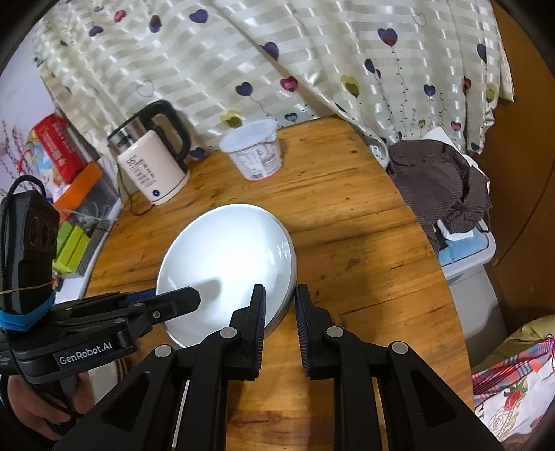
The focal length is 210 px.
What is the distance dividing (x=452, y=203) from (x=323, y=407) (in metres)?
0.566

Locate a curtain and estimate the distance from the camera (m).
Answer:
[278, 52], 0.357 m

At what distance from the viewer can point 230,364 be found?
65mm

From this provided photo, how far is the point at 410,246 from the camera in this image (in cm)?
22.5

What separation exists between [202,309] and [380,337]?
17.2cm

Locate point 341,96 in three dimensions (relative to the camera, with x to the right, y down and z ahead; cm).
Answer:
(18.7, -40.2, 50.3)

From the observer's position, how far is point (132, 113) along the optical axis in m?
0.445

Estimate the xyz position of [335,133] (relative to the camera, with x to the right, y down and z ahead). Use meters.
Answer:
(0.134, -0.235, 0.440)

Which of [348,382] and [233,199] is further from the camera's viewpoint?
[233,199]

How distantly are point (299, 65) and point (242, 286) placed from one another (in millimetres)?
481

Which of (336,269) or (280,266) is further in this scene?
(336,269)

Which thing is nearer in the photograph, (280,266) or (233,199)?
(280,266)

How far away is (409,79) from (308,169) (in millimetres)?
524

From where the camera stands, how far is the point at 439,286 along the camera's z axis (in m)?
0.183

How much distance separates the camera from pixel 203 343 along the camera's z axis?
0.229ft

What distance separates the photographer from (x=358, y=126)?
1.534 feet

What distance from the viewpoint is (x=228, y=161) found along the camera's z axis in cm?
51.1

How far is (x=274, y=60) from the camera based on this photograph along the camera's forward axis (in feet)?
1.391
